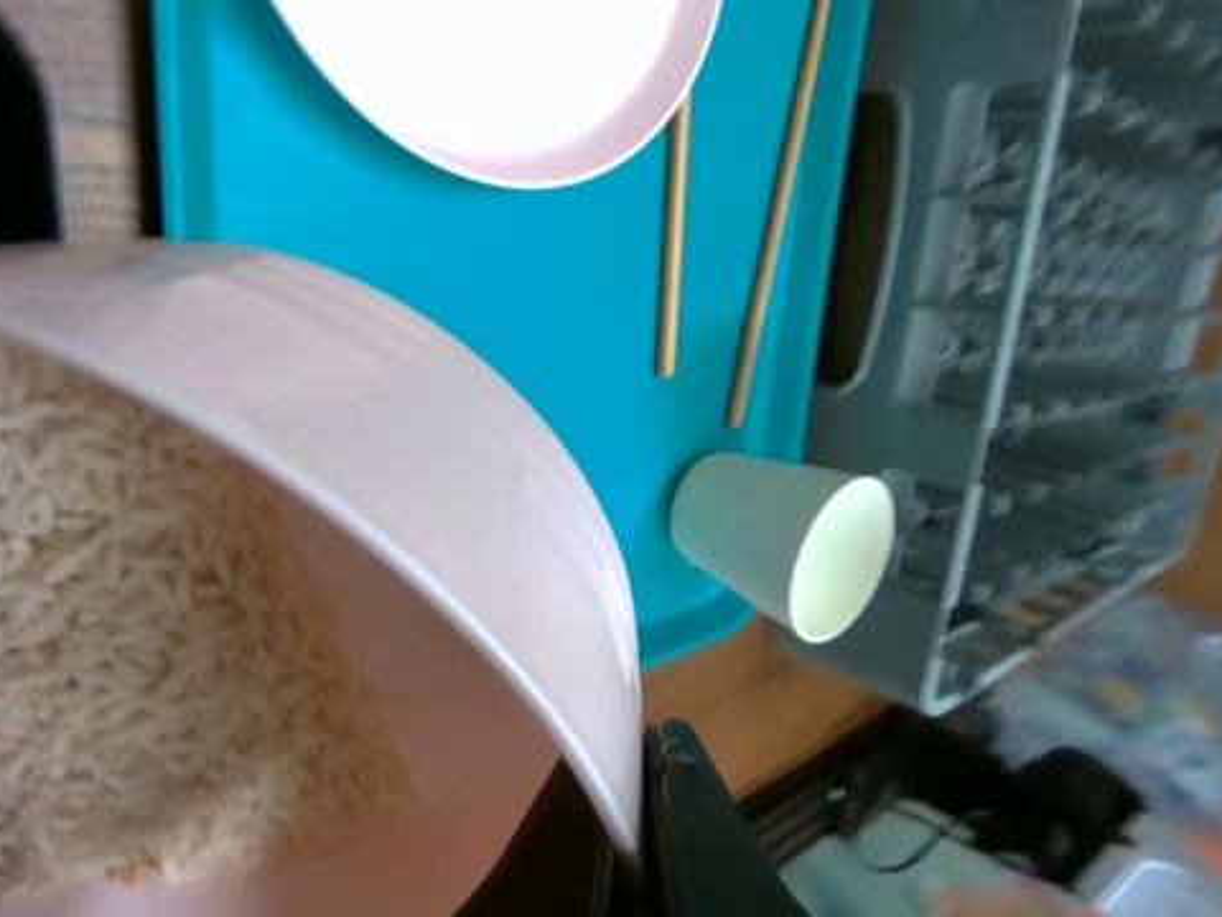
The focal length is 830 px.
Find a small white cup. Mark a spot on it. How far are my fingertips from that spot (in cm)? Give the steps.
Where the fingertips would meet: at (627, 754), depth ≈ 9.5 cm
Small white cup: at (782, 526), depth ≈ 34.8 cm
Ahead = object depth - fingertip depth = 34.8 - 9.5 = 25.3 cm
Right of the fingertips ≈ 6.3 cm
Down from the fingertips ≈ -0.7 cm
Distance = sqrt(ahead^2 + right^2 + down^2) = sqrt(25.3^2 + 6.3^2 + (-0.7)^2) = 26.1 cm
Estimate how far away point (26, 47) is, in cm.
19.8
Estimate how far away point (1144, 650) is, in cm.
107.5
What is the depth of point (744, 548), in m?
0.362
